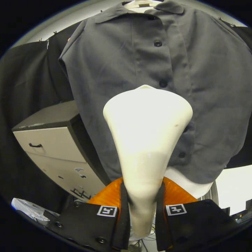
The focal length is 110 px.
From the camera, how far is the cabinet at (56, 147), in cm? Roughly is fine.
32 centimetres
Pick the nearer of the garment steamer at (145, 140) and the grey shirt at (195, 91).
the garment steamer
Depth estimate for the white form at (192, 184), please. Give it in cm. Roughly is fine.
25 centimetres
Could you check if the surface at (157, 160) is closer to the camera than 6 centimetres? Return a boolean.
false
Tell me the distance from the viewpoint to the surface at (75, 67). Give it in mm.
207 millimetres
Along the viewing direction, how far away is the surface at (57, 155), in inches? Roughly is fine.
14 inches
